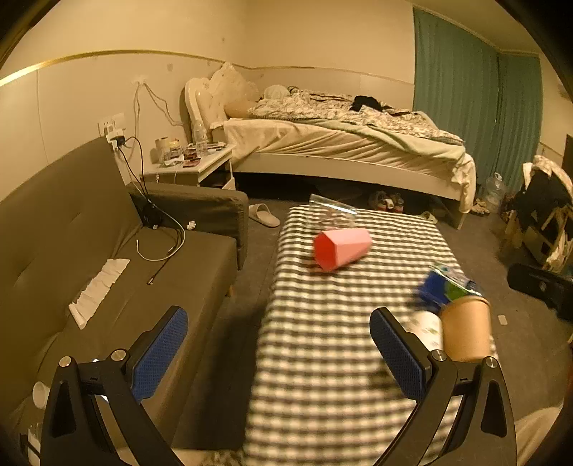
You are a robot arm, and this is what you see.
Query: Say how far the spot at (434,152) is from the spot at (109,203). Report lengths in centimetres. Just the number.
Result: 179.1
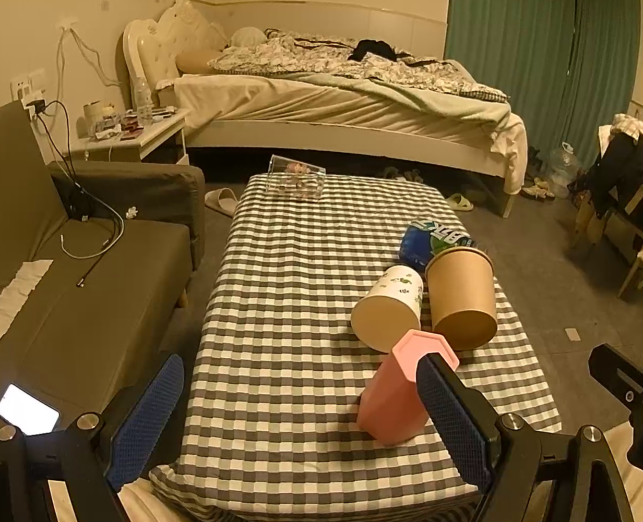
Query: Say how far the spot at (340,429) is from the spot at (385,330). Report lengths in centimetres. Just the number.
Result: 10.9
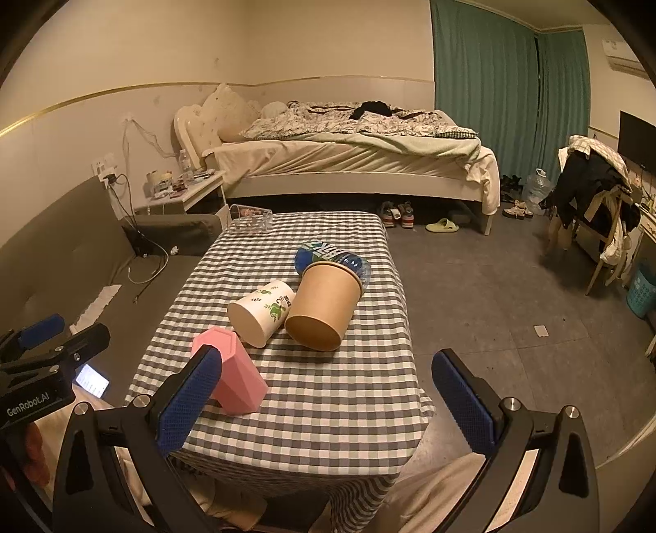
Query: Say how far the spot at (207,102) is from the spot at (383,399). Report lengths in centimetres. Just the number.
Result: 220.4
